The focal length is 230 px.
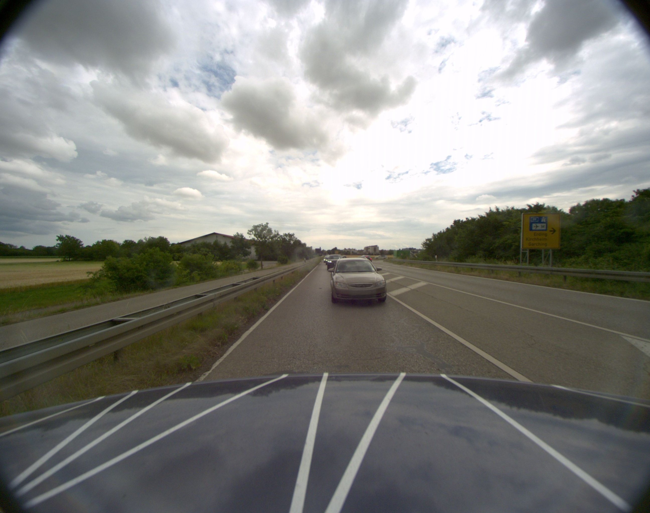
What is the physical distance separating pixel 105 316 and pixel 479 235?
31.2 m

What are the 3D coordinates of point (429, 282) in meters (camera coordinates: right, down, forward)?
(5.67, 1.30, 12.53)

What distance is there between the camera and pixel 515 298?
25.8 feet

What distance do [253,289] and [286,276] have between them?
5635 millimetres

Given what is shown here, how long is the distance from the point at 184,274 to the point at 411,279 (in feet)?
47.0

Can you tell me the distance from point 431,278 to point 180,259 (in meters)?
17.5

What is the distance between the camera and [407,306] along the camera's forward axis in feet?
23.4

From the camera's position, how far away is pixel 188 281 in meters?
14.6

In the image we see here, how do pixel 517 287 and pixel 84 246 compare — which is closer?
pixel 517 287

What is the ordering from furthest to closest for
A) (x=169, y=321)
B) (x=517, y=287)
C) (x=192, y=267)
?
(x=192, y=267)
(x=517, y=287)
(x=169, y=321)

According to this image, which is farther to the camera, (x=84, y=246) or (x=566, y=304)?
(x=84, y=246)

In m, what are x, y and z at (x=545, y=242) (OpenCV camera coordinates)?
(12.15, -0.92, 12.68)

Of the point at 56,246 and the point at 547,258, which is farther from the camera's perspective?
the point at 56,246

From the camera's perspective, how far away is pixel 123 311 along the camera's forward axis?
7493mm

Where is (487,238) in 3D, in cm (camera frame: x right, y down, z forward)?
(1812, -227, 2559)

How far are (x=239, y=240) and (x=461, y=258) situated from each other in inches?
2348

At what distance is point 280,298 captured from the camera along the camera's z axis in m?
8.88

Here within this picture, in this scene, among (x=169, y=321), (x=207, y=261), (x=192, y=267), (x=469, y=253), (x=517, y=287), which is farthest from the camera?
(x=469, y=253)

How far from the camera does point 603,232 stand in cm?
1648

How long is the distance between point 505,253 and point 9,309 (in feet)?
119

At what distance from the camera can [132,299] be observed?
960 centimetres

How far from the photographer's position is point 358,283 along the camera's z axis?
22.6ft

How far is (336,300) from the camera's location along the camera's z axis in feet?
23.0
